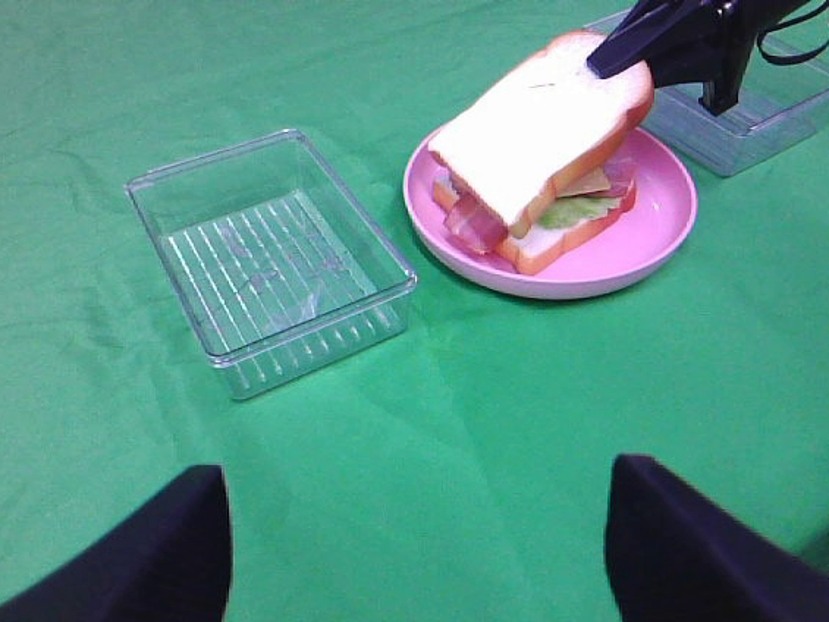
### How wide should I open the fingers to get around the sandwich near x=536, y=179 (mm)? Digits only.
163

### Depth of the plate near x=627, y=253 from the viewer (mm)? Digits only.
518

